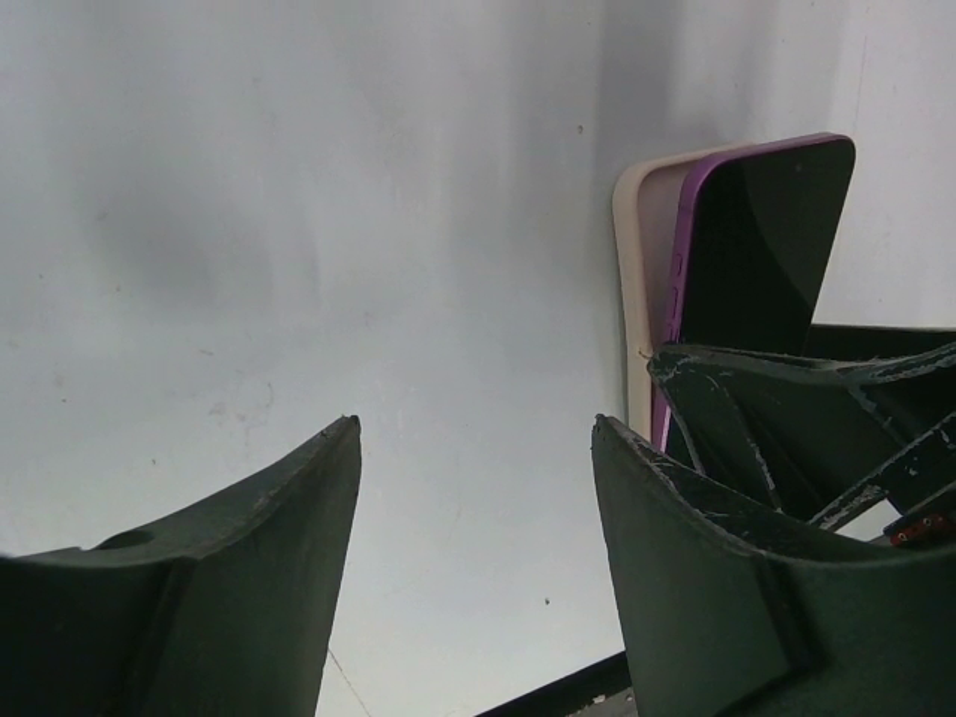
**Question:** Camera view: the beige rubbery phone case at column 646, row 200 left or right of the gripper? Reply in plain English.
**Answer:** The beige rubbery phone case at column 646, row 200 lies to the gripper's right.

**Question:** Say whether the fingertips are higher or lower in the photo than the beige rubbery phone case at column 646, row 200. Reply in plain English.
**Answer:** In the photo, the fingertips appear lower than the beige rubbery phone case at column 646, row 200.

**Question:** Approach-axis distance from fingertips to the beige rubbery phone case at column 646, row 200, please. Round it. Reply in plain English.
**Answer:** The forward offset of the beige rubbery phone case at column 646, row 200 from the gripper's fingertips along the tool axis is 10 centimeters.

